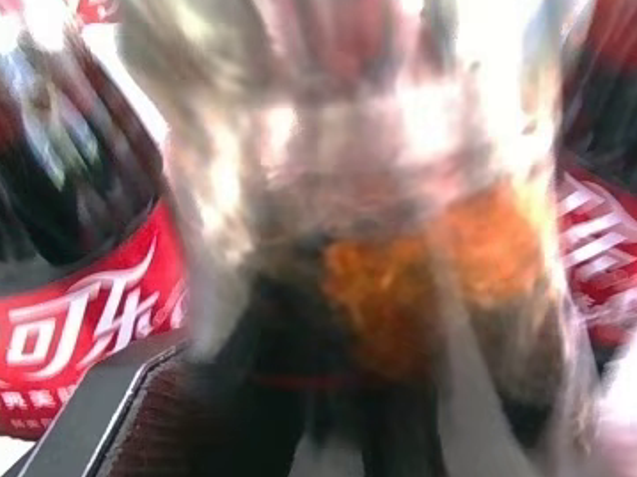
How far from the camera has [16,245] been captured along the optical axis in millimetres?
100

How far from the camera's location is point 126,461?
2.63 inches

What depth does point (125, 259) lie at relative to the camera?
0.112 metres

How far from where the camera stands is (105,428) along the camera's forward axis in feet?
0.222

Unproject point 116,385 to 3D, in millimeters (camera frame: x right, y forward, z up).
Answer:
(-21, 74, -16)

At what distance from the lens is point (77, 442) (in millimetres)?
66

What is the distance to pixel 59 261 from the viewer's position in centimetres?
10.2

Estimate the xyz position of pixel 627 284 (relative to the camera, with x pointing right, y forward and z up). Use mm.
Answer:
(53, 116, -8)

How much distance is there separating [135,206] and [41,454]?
0.051 meters

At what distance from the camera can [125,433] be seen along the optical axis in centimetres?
6.8

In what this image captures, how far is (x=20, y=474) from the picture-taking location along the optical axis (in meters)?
0.064

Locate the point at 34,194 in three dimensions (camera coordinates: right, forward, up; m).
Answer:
(-0.038, 0.099, 0.006)

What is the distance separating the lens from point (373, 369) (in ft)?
0.217
